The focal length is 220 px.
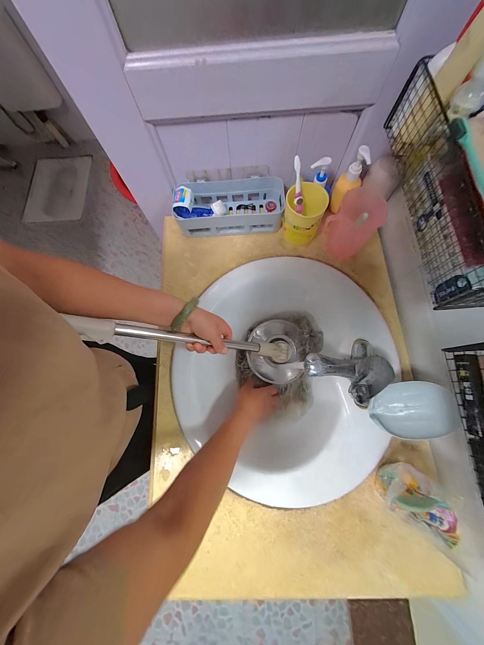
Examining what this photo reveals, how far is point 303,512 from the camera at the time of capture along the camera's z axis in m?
0.397

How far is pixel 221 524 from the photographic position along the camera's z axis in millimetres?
400

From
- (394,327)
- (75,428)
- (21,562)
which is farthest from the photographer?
(394,327)

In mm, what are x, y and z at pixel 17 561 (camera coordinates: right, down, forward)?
(-129, 137, 128)

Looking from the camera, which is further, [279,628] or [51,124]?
[51,124]

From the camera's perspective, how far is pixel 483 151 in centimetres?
23.9

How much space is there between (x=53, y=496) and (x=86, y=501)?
4.7cm

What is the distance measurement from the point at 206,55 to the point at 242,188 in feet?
0.758

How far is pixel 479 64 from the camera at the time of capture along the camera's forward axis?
0.240 m

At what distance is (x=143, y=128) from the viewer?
1.339ft

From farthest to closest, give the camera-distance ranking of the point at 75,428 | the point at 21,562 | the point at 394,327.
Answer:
the point at 394,327 > the point at 75,428 > the point at 21,562

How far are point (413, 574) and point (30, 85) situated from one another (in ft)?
7.529

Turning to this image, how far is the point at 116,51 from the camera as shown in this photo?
308mm

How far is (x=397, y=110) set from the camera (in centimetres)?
33.6

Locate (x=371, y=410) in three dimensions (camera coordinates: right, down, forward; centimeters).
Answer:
(23.0, 15.7, 39.9)

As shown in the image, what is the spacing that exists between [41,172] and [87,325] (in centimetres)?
190.9

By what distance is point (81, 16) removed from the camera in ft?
0.926

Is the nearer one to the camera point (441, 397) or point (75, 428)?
point (75, 428)

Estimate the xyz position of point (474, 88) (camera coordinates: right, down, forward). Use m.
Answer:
(0.254, -0.255, 0.245)

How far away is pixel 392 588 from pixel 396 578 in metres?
0.017

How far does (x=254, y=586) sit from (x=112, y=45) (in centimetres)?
83.7

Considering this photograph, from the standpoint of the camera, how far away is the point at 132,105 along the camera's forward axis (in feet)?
1.229

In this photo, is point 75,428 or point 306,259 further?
point 306,259
